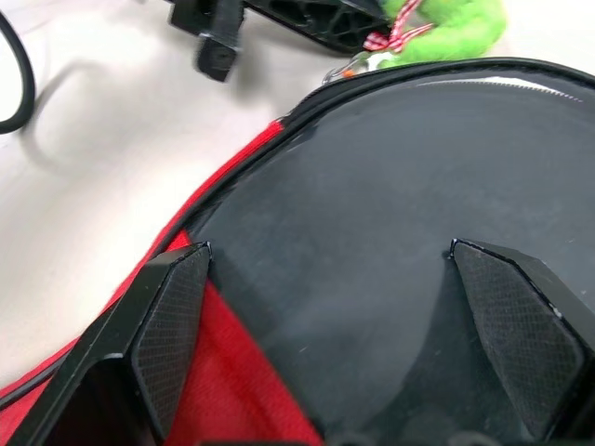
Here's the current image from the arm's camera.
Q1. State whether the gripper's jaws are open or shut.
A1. The gripper's jaws are open, with a wide gap between them.

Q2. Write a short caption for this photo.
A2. Gripper over a dark, rounded surface

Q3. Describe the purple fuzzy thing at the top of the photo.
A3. The fuzzy thing at the top is bright green, not purple, and has a red and white ribbon or string by it.

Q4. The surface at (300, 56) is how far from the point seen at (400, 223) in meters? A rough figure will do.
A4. around 0.12 metres

